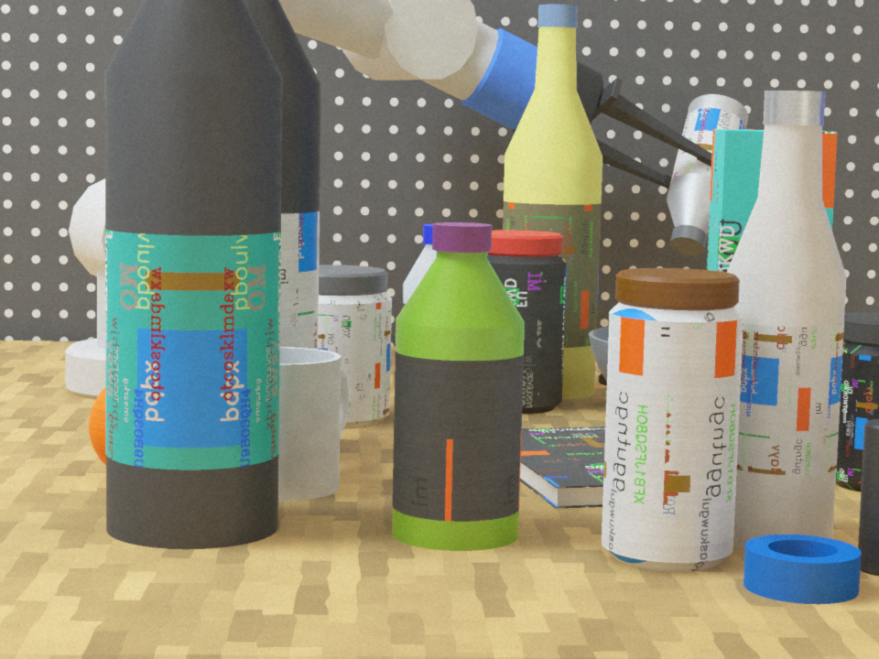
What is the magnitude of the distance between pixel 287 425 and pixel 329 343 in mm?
213

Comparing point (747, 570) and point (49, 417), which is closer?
point (747, 570)

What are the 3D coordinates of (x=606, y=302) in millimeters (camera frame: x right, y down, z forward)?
(158, -26, 1594)

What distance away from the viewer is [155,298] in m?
0.818

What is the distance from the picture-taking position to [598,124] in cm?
157.3

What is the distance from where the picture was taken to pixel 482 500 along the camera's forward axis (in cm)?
84.0

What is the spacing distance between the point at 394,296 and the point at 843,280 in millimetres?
776

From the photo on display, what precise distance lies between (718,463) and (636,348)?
68 mm

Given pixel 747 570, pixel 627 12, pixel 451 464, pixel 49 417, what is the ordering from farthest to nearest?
pixel 627 12
pixel 49 417
pixel 451 464
pixel 747 570

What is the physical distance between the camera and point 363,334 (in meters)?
1.150

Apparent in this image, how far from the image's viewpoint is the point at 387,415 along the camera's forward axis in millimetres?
1182

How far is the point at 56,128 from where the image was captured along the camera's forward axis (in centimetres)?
155.0

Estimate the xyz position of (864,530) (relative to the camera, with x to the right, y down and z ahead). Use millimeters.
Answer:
(205, 97, 813)

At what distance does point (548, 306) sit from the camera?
1223 millimetres

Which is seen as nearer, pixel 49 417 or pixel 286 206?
pixel 286 206

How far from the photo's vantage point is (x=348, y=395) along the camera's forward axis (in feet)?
3.360

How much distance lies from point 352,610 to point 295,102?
1.217 feet

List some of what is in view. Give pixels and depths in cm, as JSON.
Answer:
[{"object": "bottle", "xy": [560, 186], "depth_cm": 128.0}]
